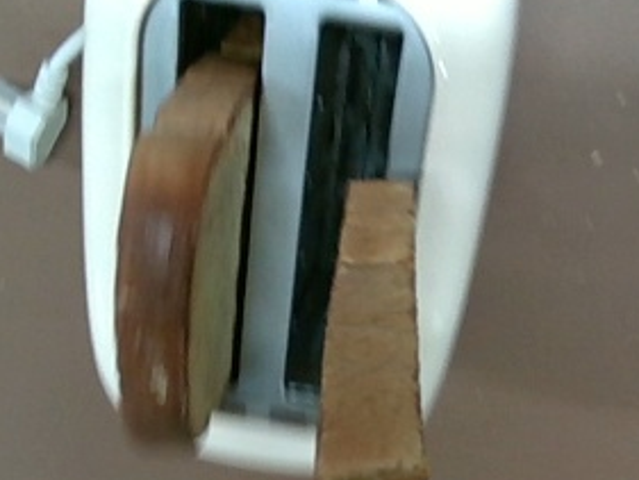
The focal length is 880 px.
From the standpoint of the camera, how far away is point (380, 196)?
0.198 meters

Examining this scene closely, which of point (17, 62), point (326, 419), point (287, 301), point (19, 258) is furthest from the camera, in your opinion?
point (19, 258)

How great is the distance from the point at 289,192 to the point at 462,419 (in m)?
0.242

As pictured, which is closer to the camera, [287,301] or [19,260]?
[287,301]

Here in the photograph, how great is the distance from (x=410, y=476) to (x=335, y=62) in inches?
6.89

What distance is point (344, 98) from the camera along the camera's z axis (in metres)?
0.279

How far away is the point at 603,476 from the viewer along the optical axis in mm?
479

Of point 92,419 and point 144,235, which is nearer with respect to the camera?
point 144,235

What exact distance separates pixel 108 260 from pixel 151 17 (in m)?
0.079

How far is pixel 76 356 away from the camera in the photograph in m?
0.504

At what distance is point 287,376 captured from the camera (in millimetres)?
312

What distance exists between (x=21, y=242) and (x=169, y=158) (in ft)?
0.933

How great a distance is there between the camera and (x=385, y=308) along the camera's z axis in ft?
0.527

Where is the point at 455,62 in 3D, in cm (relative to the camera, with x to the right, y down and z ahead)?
(4.1, -5.2, 26.4)

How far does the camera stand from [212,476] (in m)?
0.519

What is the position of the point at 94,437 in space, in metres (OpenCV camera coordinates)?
(-0.131, 0.116, 0.522)

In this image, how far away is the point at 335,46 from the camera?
27.3 centimetres

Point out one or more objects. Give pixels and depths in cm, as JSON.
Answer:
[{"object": "brown bread slice", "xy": [369, 469], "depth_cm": 12.5}, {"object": "white toaster", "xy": [460, 62], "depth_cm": 26.4}]
